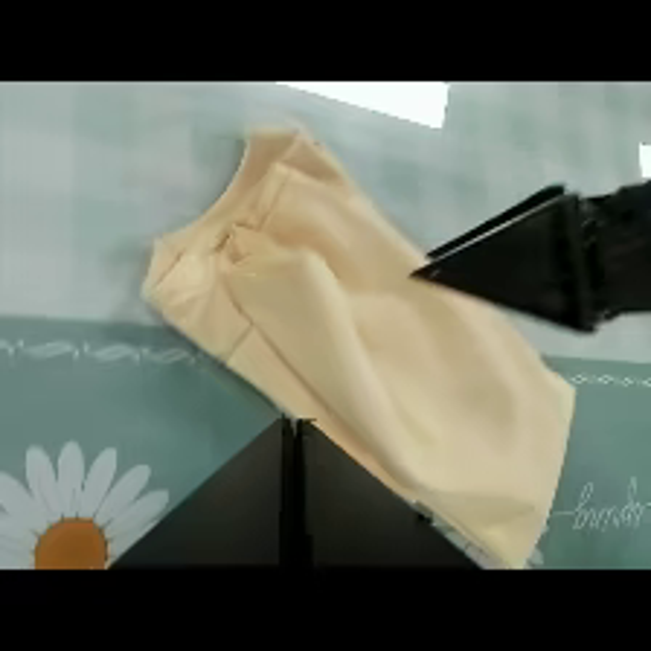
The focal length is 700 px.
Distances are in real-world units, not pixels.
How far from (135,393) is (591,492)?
0.409 metres

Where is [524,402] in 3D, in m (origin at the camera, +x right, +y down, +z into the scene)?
(0.178, 0.053, 0.560)

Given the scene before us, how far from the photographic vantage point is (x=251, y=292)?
45.5cm

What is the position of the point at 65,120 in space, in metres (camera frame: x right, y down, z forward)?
(-0.142, -0.129, 0.417)

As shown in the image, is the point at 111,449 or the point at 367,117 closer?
the point at 111,449

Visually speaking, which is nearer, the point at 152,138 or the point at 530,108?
the point at 152,138

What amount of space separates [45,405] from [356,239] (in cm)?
25.0

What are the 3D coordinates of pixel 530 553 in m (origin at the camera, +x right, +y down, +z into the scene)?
(0.175, 0.167, 0.537)

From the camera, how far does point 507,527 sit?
523 millimetres

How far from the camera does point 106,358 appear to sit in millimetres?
394

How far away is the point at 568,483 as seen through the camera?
1.913ft

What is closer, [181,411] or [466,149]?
[181,411]

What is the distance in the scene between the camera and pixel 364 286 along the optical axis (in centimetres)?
50.7

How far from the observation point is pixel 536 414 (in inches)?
22.23

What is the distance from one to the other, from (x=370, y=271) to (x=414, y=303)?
0.145 ft

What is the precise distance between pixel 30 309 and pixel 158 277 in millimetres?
77

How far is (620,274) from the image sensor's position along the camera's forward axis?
12.82 inches

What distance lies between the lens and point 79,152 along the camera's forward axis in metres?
0.417

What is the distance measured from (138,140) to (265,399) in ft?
0.597

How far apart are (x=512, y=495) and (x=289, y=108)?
0.333 m

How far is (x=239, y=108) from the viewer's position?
1.596ft
